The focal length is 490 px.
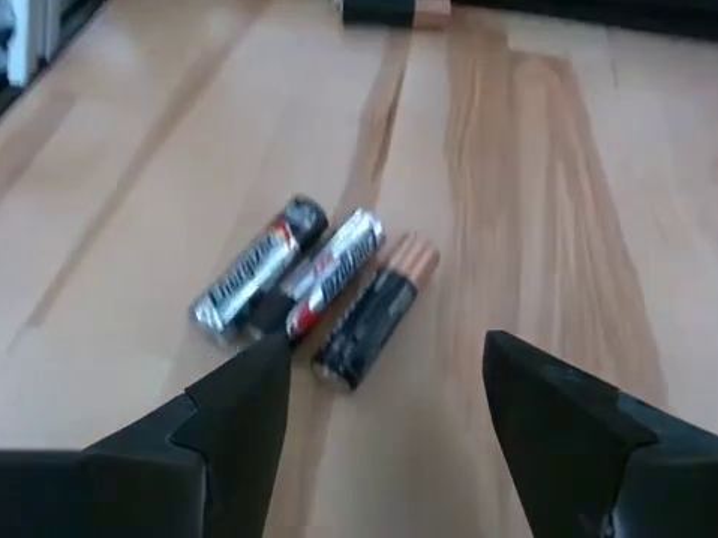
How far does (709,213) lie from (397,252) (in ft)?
0.37

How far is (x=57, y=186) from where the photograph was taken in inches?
6.23

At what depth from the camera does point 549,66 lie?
213mm

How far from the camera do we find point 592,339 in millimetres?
139

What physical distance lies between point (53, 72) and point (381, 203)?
0.15 m

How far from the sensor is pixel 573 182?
0.572ft

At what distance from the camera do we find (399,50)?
0.698 ft

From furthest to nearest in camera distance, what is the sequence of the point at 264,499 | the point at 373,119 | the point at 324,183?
the point at 373,119 → the point at 324,183 → the point at 264,499

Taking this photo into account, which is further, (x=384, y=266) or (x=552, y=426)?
(x=384, y=266)

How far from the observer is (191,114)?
18.2 centimetres

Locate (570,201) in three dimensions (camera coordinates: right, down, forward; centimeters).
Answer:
(7.2, -2.3, 16.9)

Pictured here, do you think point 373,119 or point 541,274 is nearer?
point 541,274

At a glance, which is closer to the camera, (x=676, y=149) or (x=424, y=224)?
(x=424, y=224)

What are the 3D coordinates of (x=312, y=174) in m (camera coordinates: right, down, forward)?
(-0.016, -0.032, 0.168)

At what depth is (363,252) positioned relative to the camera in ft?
0.45

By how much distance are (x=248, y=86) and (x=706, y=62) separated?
20.2cm

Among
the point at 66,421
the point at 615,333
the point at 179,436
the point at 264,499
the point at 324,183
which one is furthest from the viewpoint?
the point at 324,183

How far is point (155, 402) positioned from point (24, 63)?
155mm

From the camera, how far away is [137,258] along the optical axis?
0.14 metres

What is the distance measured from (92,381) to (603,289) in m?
0.15

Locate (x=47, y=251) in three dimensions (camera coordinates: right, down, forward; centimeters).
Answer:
(-9.5, -0.5, 14.3)

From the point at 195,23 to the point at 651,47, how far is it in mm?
208

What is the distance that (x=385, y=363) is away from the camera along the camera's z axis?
13.1 centimetres
